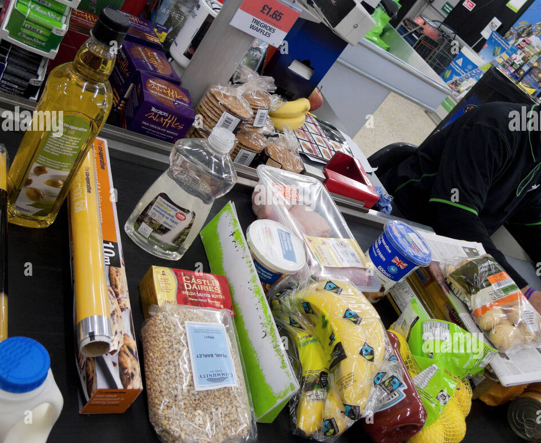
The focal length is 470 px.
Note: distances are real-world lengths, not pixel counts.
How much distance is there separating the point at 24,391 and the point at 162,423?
0.32 meters

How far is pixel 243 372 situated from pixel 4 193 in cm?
53

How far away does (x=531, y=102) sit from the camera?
2886 millimetres

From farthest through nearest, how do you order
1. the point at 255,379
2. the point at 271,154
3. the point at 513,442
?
the point at 271,154 → the point at 513,442 → the point at 255,379

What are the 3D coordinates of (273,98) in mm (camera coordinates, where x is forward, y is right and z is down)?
(1896, 12, -496)

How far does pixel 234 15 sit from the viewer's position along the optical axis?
1.38m

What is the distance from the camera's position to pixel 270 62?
215cm

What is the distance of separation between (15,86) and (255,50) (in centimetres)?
94

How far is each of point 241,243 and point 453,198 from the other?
1.40 meters

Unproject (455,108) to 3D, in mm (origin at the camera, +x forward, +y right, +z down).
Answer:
(3588, 1429, -871)

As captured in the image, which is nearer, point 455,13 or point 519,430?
point 519,430

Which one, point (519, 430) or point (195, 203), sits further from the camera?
point (519, 430)

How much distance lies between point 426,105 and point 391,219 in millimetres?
2697

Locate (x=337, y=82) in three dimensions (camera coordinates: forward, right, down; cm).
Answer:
(354, 51, -104)

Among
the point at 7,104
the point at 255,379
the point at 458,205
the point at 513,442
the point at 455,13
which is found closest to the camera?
the point at 255,379

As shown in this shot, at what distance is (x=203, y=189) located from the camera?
41.1 inches

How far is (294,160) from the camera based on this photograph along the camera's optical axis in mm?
1750

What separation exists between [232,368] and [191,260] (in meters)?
0.35

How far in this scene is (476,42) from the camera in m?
7.23

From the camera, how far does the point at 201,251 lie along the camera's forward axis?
1.16 meters

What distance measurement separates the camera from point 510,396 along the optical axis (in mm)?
1312

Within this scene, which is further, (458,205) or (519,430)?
(458,205)

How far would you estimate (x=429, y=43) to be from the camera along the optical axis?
23.1ft
